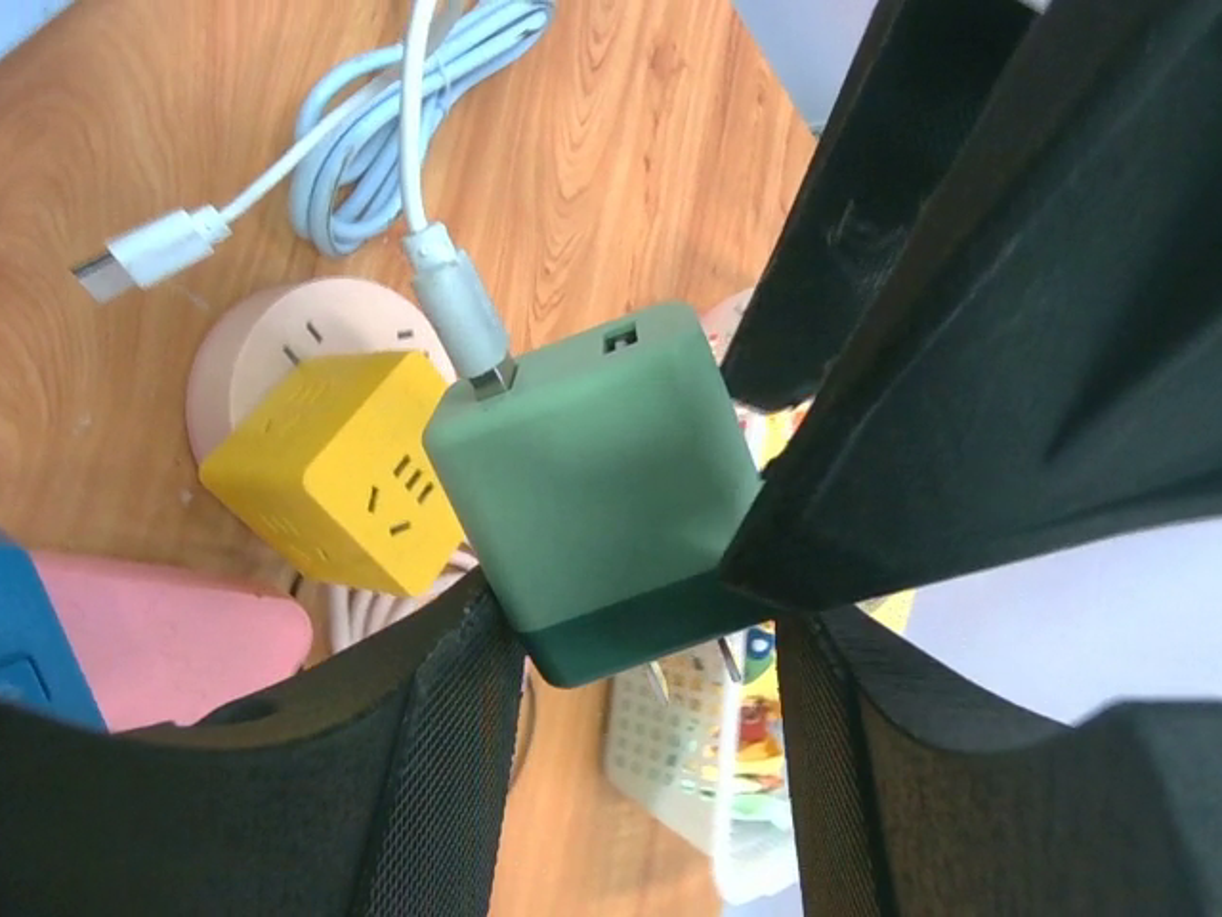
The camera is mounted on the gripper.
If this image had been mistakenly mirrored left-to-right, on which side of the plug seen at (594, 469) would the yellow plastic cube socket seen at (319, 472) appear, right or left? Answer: right
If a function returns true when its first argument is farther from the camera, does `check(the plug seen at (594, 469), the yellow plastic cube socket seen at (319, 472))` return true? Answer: no
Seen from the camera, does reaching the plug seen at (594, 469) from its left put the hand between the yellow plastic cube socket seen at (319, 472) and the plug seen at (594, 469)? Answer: yes
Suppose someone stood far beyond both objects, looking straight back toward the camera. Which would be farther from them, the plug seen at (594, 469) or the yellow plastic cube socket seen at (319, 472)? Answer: the plug
